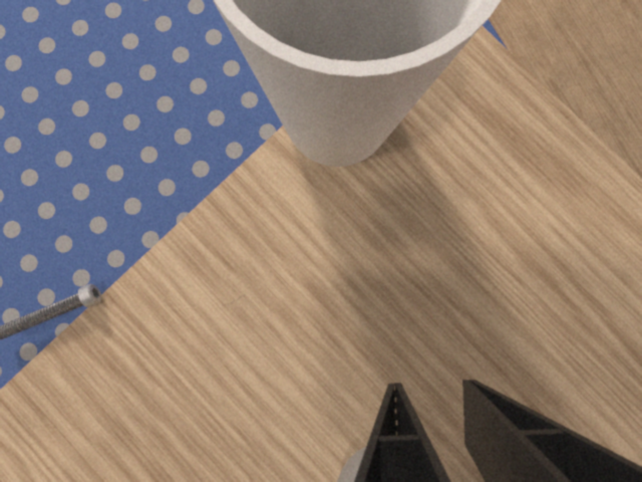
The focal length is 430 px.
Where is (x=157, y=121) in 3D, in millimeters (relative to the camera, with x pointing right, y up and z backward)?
(-75, 55, -199)

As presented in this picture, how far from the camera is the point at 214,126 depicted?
19.9cm

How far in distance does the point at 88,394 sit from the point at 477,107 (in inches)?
8.39

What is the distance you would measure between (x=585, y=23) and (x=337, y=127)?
1374 mm

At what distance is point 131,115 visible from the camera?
0.200m

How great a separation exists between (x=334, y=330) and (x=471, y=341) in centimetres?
6.0

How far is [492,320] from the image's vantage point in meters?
0.189

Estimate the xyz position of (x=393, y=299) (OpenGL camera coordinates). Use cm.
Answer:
(3.2, -2.6, -19.0)

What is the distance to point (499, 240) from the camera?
19.2 cm

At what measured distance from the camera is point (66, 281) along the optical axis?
0.193 meters

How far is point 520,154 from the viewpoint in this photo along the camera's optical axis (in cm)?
19.5

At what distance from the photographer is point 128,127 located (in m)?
0.199

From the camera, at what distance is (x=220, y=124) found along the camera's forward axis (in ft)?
0.654

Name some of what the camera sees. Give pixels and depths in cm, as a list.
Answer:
- cup (345, 91): 9.5 cm
- bolt (52, 311): 18.3 cm
